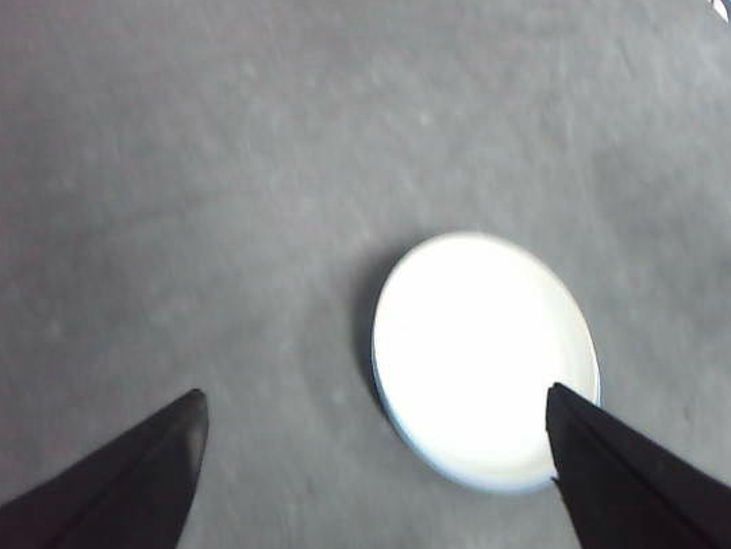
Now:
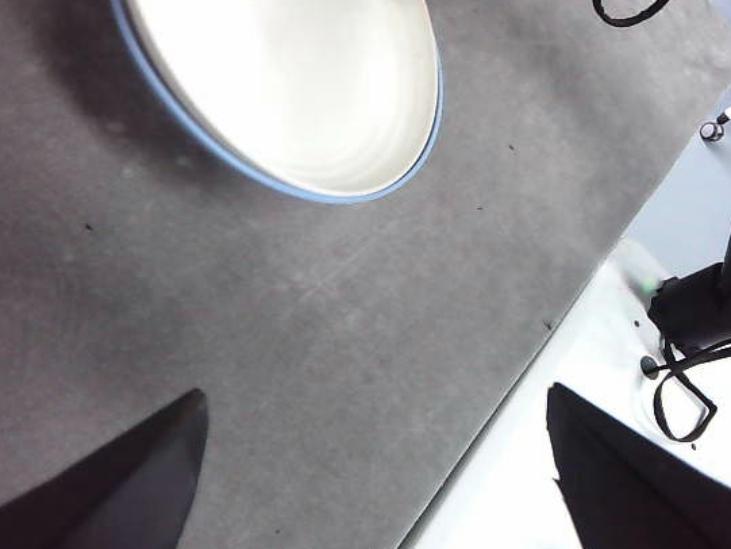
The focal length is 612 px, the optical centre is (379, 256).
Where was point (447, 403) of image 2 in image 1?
out of view
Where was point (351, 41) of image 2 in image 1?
[537, 362]
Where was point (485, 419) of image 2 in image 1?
out of view
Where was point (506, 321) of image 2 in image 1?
out of view
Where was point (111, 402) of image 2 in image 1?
out of view
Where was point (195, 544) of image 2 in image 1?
out of view
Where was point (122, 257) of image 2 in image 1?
[330, 525]
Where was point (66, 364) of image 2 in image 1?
out of view
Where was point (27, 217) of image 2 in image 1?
[268, 486]
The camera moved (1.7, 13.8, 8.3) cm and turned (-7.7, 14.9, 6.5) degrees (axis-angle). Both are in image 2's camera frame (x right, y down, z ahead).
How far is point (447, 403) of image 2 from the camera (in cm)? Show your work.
Match in image 1: out of view, so can't triangulate
Estimated depth: about 41.1 cm
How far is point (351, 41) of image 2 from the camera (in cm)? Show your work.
Match in image 1: (537, 362)
Lens distortion: small
Corrected for the turn = (537, 362) rotated by (7.7, -14.9, -6.5) degrees = (379, 268)
Disparity in y = 268 - 41 = 227 px
Pixels from centre = 268 - 256 = 12 px
Depth = (focal length * move down - pixels from centre * move ahead) / disparity = (612 * 13.8 - 12 * 8.3) / 227 = (8445.6 - 99.6) / 227 = 8346 / 227 = 36.8 cm
